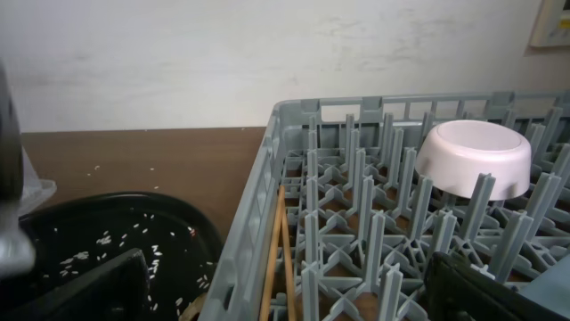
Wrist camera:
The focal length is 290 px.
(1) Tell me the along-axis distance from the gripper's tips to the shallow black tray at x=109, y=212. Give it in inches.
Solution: 10.4 inches
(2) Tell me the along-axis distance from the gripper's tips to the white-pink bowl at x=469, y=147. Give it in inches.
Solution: 8.2 inches
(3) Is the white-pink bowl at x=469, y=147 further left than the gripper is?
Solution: No
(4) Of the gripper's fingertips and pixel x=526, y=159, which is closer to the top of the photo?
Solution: Pixel x=526, y=159
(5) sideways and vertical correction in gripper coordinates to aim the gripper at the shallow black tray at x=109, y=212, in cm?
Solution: 24.5 centimeters to the left and 16.5 centimeters down
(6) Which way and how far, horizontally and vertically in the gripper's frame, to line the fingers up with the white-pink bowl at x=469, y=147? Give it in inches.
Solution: 7.7 inches to the right and 1.7 inches down
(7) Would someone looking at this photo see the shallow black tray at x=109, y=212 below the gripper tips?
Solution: No
